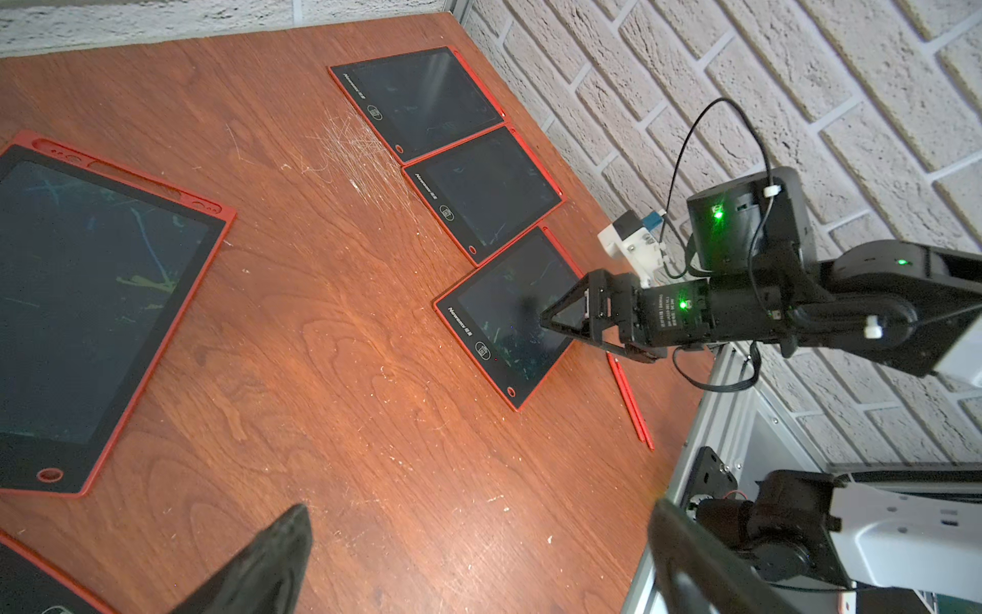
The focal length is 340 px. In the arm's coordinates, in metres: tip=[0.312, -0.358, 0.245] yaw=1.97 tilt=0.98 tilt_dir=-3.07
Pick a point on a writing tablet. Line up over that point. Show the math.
Writing tablet: pixel (489, 310)
Spot straight below the gripper: (365, 496)
Gap right in the image ≈ 0.112 m
Gap up in the image ≈ 0.178 m
Image right, in the arm's axes = (cos(yaw), sin(yaw)) = (cos(1.97), sin(1.97)) = (-0.389, 0.921)
Image up, in the arm's axes = (-sin(yaw), cos(yaw)) = (-0.921, -0.389)
Move = gap right × image right + gap up × image up = 0.112 × (-0.389, 0.921) + 0.178 × (-0.921, -0.389) = (-0.208, 0.034) m
Goal = tip + move = (0.312, -0.358) + (-0.208, 0.034) = (0.104, -0.324) m
Distance to move = √((-0.208)² + 0.034²) = 0.211 m
Already lined up (within 0.02 m)? 0.211 ≥ 0.02, so no
